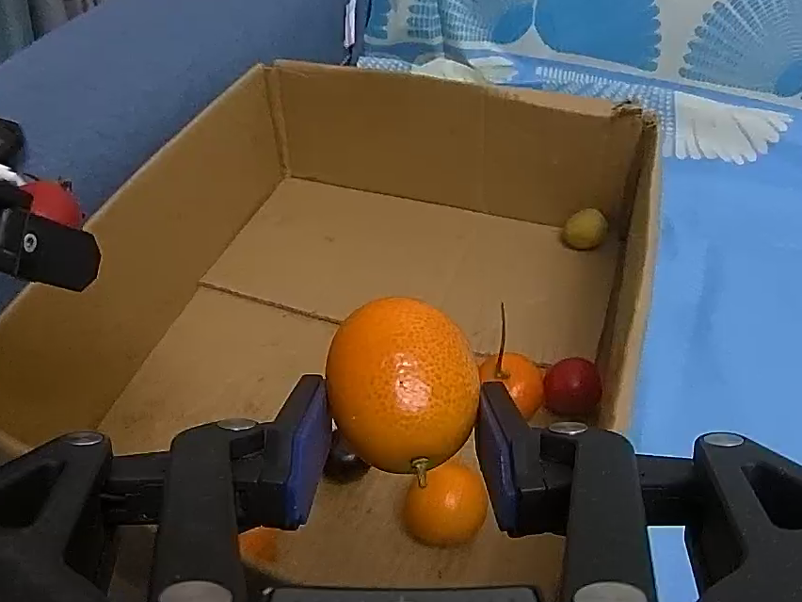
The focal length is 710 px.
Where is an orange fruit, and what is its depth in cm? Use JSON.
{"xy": [403, 376], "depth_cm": 13.1}
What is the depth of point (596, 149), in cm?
44.4
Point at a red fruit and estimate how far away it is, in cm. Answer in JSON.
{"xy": [570, 384], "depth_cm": 35.6}
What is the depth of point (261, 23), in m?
0.58
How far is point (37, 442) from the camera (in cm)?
32.1
